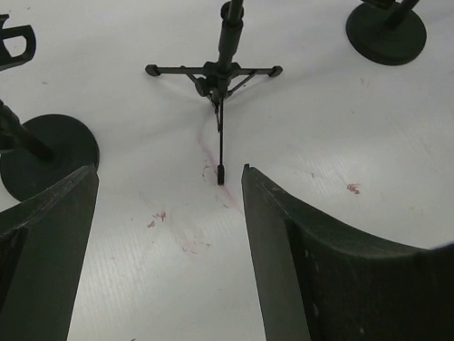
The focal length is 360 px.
Swinging the camera right or left: which one points it more away from the round-base stand located at (25, 175)?
right

Which way should the round-base stand located at (25, 175) slide to get closer to the centre of the photo, left or right?
right

